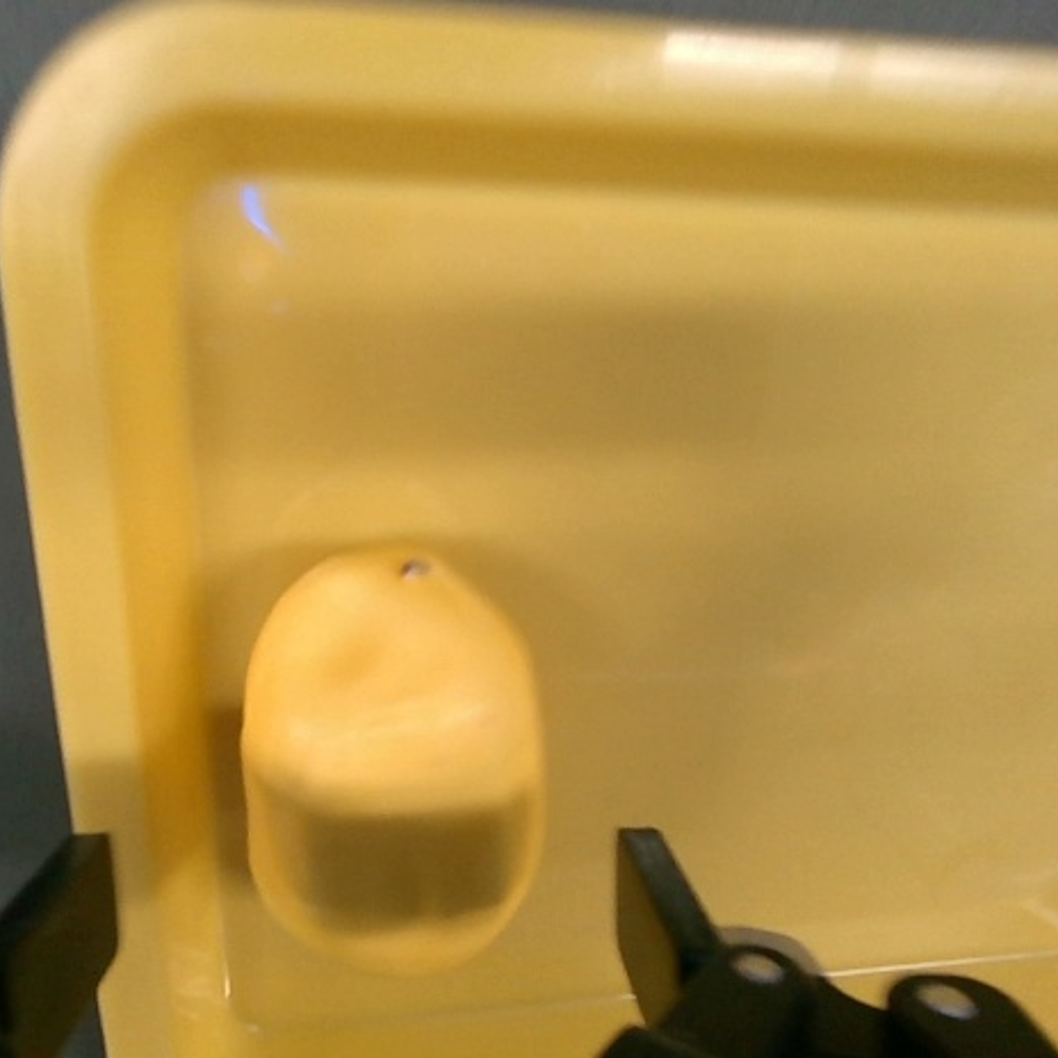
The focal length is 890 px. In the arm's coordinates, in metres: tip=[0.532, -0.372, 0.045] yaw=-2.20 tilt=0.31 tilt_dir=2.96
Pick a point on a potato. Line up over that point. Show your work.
Potato: pixel (395, 755)
Where the gripper would land: (365, 863)
Error right in the image ≈ 0.007 m
Error up in the image ≈ 0.023 m
Image right, in the arm's axes = (cos(yaw), sin(yaw)) = (cos(-2.20), sin(-2.20)) = (-0.589, -0.808)
Image up, in the arm's axes = (-sin(yaw), cos(yaw)) = (0.808, -0.589)
Move = error right · image right + error up · image up = 0.007 · (-0.589, -0.808) + 0.023 · (0.808, -0.589) = (0.014, -0.019) m
Target = tip + move = (0.532, -0.372) + (0.014, -0.019) = (0.546, -0.391) m
Distance to move = √(0.014² + (-0.019)²) = 0.024 m
Lined up already (within 0.02 m)? 0.024 ≥ 0.02, so no
